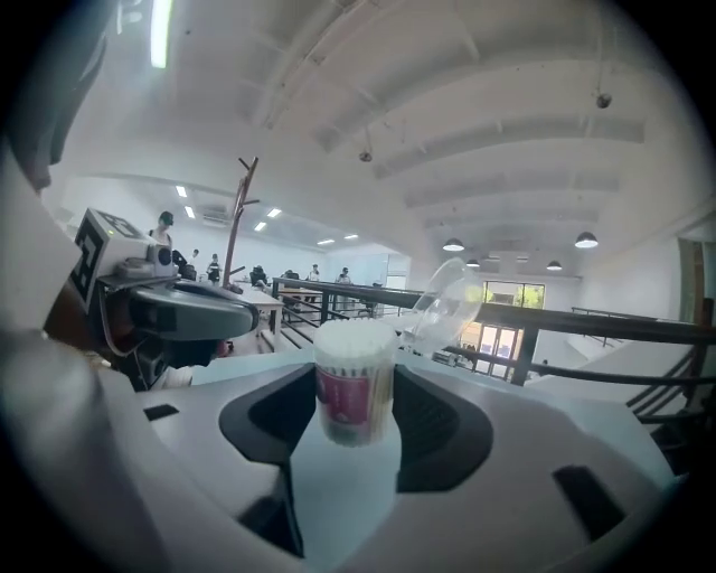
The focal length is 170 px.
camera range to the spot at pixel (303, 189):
2.87m
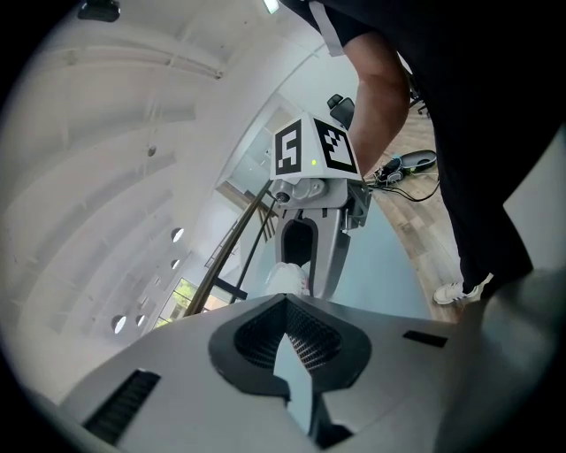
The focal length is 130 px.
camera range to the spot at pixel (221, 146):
3.20m
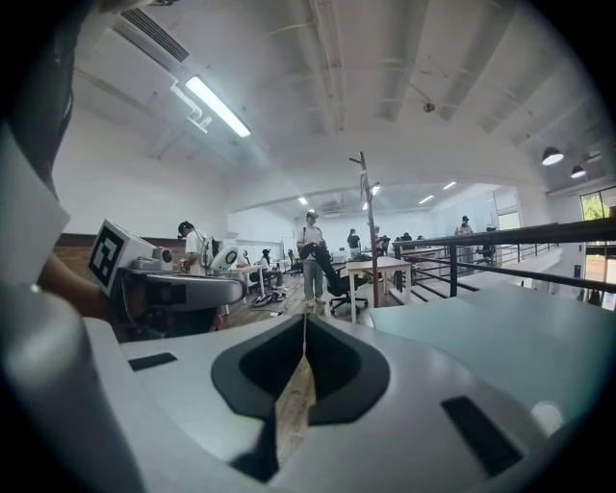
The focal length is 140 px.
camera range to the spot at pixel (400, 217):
4.98m
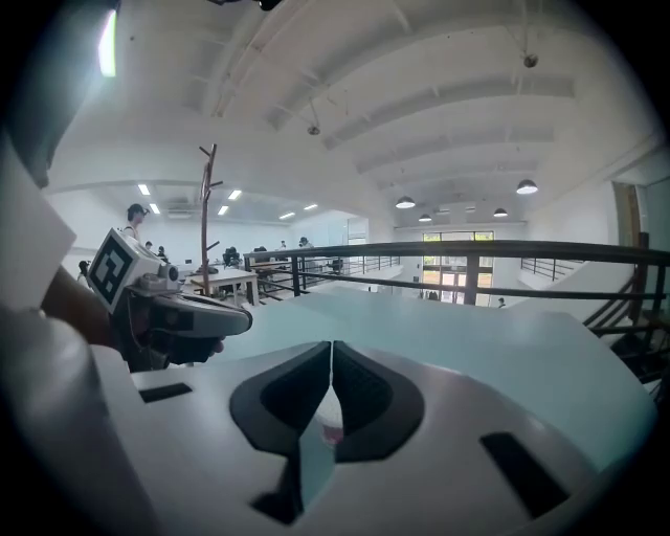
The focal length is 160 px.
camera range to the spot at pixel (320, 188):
3.90m
